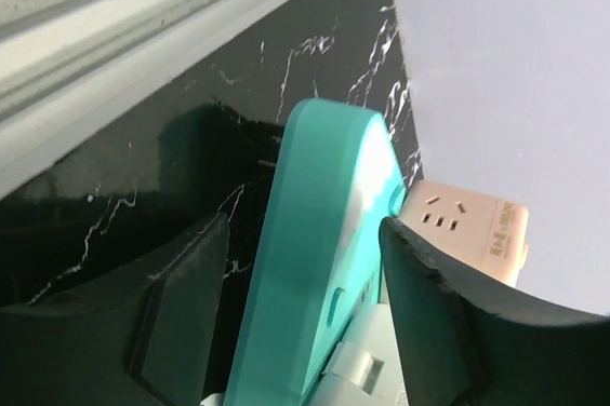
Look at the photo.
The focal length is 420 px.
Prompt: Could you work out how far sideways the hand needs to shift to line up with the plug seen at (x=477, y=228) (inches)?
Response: 3.1 to the right

